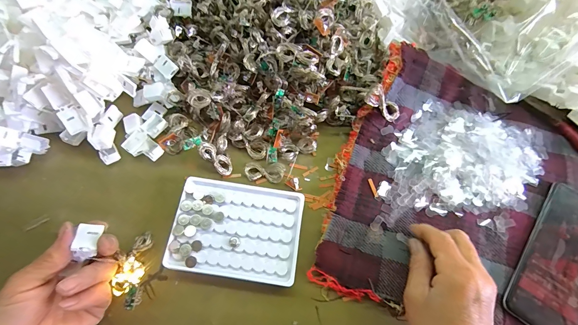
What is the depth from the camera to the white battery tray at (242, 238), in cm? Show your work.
Edge pixels: (171, 225), (299, 244)
Real size parallel to the image plane ≈ 13.7 cm
Apparent size = √((299 - 171)² + (244 - 225)²) = 129 px
Focal length ≈ 290 px
Depth = focal length · real size / apparent size = 290 · 13.7 / 129 = 30.8 cm
